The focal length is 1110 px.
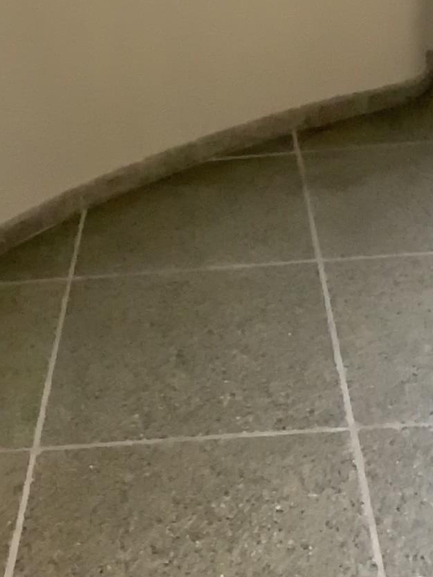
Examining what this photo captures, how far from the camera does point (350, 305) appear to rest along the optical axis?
276 centimetres

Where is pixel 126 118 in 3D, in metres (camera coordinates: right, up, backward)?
(-0.28, 0.52, -3.41)

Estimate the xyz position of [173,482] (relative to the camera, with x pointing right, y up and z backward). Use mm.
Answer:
(-86, -388, -2239)

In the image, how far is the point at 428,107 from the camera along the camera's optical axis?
385cm

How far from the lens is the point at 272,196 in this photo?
3341 millimetres

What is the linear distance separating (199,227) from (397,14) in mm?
1143

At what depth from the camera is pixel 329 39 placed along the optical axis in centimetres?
370

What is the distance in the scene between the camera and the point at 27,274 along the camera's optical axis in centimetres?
304

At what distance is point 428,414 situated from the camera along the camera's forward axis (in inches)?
93.1

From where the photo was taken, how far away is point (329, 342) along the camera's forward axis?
2.63 m

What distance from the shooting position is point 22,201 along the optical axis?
3.21m

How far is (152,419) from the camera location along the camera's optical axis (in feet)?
7.95

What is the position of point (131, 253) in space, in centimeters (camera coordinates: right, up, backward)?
(-24, 10, -309)
